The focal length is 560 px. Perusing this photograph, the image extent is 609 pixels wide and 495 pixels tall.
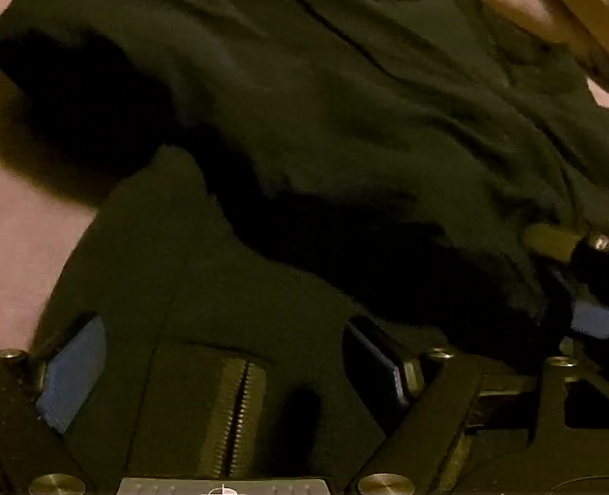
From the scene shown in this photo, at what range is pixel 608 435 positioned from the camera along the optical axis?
0.071 meters

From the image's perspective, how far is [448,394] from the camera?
9.0 centimetres

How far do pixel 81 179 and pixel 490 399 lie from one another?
0.185 m

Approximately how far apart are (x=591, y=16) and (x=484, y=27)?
0.817 ft

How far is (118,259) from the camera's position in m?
0.161

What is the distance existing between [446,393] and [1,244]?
0.164m

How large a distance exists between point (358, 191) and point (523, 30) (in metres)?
0.558

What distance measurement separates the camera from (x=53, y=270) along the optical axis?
0.608ft

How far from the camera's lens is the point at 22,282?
176 mm

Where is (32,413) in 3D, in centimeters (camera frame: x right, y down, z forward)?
(-4.0, 2.7, 7.5)

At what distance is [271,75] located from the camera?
8.13 inches

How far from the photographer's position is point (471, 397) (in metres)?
0.089

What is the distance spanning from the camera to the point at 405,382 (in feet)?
0.343

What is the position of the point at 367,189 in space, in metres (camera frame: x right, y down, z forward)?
(0.023, -0.020, 0.198)

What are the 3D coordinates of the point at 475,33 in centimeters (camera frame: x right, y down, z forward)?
(15.9, -18.6, 45.7)

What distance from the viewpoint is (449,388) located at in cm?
9.2
